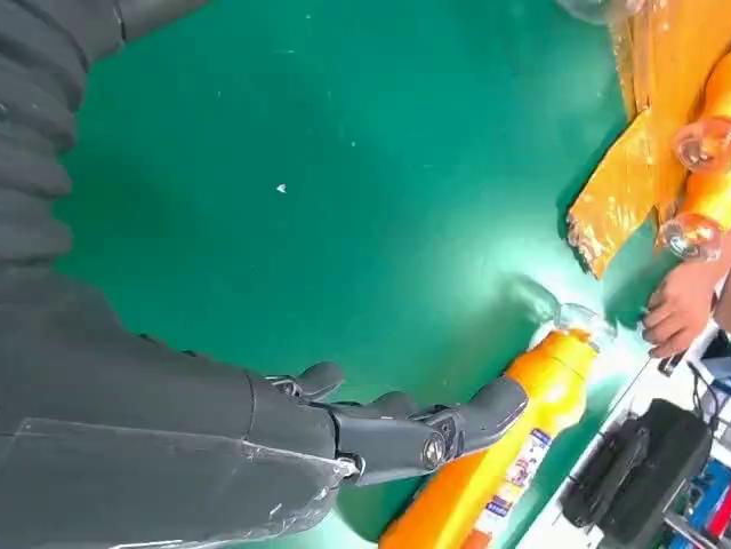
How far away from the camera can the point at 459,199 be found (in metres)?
0.334

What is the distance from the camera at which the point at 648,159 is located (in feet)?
1.497

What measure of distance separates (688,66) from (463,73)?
0.951 ft

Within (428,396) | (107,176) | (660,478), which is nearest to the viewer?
(107,176)

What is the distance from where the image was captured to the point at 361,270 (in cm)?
30.7

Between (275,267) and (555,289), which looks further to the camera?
(555,289)

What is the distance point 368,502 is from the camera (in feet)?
1.395

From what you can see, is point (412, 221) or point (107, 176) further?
point (412, 221)

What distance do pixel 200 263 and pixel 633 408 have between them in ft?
2.642

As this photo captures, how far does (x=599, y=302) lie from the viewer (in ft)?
1.775

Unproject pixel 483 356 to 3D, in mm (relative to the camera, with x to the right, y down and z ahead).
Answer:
(108, 74, 441)

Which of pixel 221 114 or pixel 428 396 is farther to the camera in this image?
pixel 428 396

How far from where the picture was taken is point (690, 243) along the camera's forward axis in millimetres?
512

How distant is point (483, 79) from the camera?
0.301m

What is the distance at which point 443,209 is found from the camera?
32.9cm

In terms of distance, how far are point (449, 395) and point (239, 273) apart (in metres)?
0.248

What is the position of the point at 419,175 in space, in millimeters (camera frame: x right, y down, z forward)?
(34, -61, 303)

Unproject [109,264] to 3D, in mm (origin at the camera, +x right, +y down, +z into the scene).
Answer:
(-109, -4, 219)

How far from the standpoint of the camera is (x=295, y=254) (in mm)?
274

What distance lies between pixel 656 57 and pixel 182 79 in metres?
0.388

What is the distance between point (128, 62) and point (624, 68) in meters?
0.363

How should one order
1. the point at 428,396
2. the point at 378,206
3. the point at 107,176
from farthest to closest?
the point at 428,396 > the point at 378,206 > the point at 107,176

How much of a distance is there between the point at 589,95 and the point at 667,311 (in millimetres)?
382
